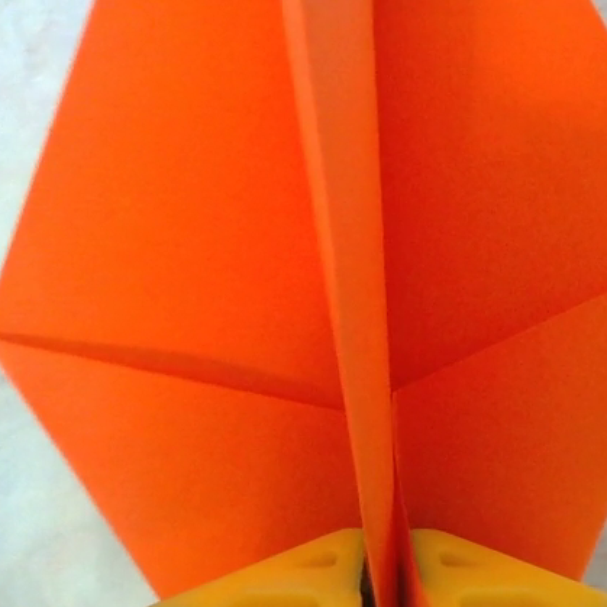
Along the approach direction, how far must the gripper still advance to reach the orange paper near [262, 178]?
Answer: 0.015 metres
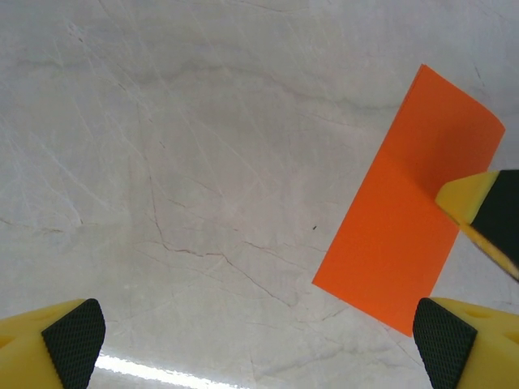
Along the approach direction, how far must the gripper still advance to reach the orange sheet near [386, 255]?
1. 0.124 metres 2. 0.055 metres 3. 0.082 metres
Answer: 1
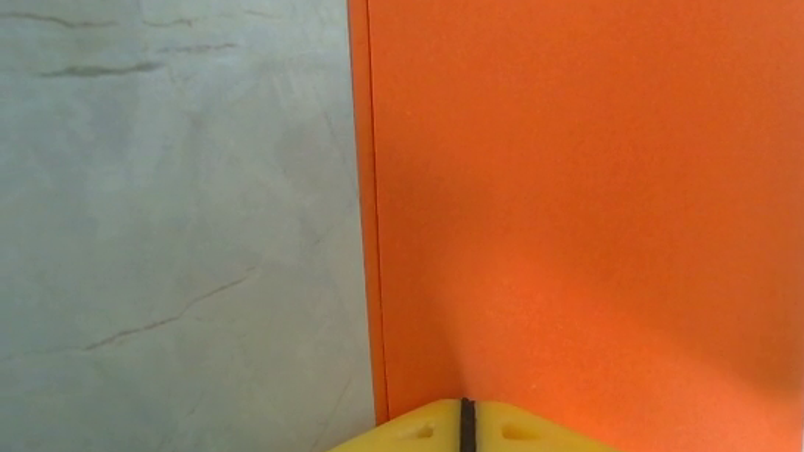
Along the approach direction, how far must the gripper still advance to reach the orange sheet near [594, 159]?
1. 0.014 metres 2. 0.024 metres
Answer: 2
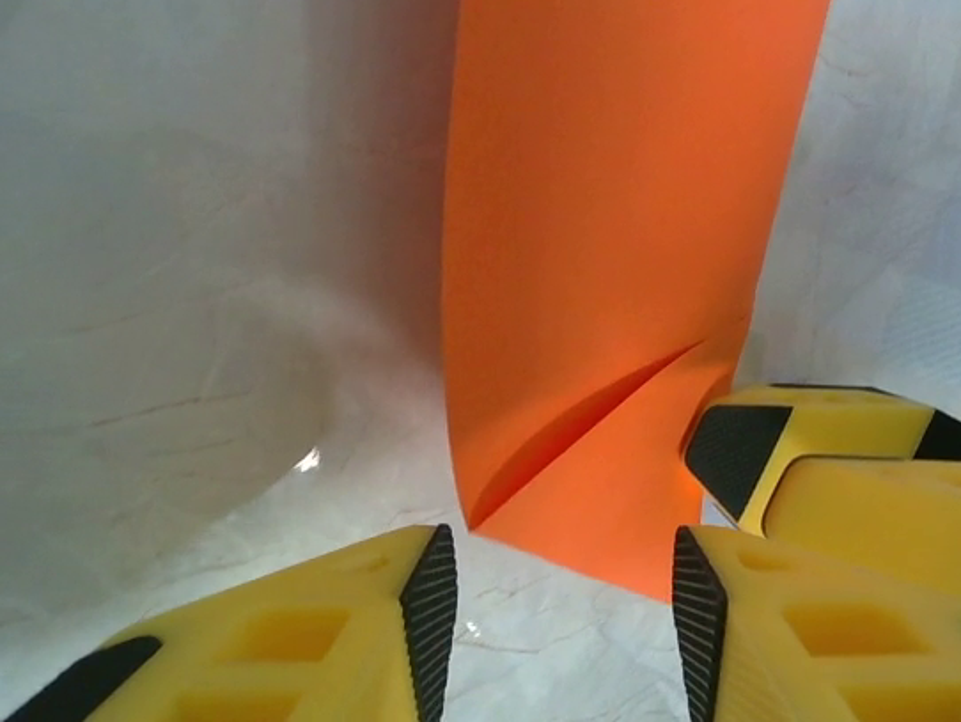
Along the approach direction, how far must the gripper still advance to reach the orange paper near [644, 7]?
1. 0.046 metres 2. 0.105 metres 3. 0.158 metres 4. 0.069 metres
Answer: 1
